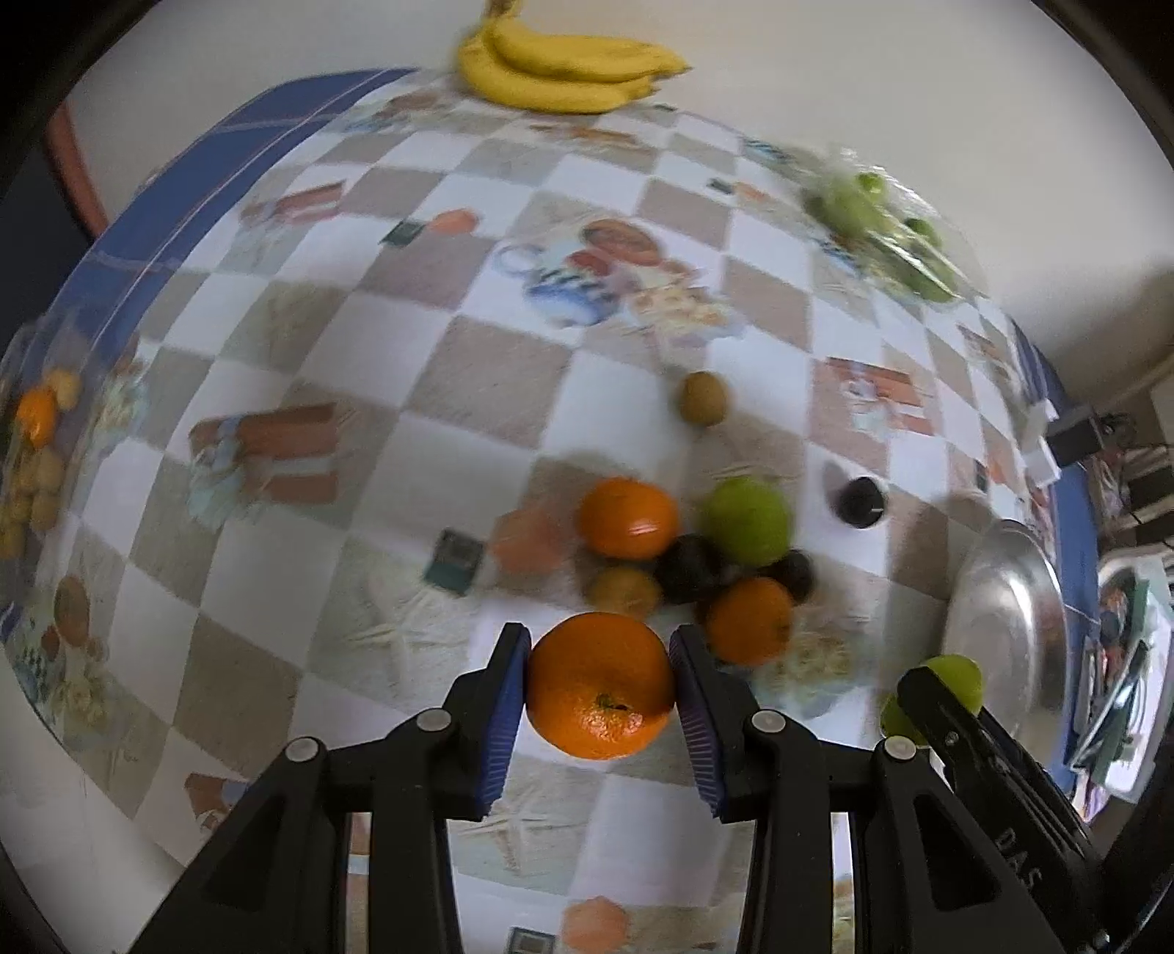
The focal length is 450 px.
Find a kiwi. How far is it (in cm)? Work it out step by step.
Pixel: (703, 397)
Edge pixels: (702, 370), (702, 428)
Apparent size = 428 - 370 = 58 px
Physical size ~ 2.8 cm
Distance from the camera = focal length * physical size / apparent size = 450 * 2.8 / 58 = 21.7 cm
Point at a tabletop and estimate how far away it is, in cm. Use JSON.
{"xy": [412, 456], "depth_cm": 18.8}
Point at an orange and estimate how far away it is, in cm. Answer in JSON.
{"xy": [600, 688], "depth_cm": 10.0}
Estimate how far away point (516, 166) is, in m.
0.251
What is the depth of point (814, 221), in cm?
30.2
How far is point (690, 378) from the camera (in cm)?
20.5
